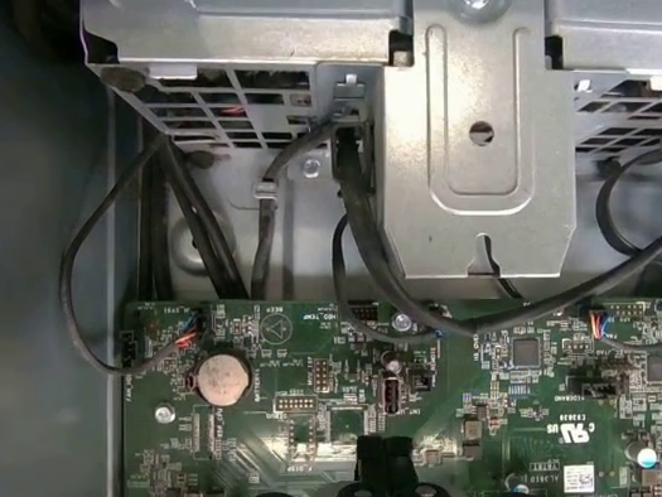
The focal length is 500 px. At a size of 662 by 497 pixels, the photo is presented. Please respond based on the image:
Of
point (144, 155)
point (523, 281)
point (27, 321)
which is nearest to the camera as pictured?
point (27, 321)

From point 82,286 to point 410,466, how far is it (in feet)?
0.399

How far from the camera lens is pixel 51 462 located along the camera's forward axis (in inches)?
6.01

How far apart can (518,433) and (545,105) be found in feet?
0.450

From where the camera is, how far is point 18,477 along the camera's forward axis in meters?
0.136

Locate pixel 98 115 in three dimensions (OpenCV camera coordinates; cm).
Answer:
(-8.4, -4.8, 18.6)

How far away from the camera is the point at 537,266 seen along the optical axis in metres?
0.121

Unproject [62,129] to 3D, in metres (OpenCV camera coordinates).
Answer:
(-0.085, -0.038, 0.162)

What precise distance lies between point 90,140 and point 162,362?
8.7 centimetres

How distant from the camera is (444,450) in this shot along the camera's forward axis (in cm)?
19.9

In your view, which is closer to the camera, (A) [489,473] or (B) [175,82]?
(B) [175,82]

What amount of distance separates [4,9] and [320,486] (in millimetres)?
187

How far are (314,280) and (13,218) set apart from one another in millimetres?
113

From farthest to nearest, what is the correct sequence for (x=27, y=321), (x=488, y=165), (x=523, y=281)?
(x=523, y=281) → (x=27, y=321) → (x=488, y=165)

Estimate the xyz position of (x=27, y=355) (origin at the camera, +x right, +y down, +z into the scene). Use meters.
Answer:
(-0.085, 0.030, 0.142)

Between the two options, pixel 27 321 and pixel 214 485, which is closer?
pixel 27 321

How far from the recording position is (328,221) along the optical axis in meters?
0.218

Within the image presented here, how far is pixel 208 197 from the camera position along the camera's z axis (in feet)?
0.725

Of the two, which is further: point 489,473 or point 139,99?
point 489,473

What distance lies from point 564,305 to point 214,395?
0.141m

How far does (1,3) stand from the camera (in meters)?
0.133

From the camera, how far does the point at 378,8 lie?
0.411 ft

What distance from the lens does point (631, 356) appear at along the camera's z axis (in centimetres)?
20.1
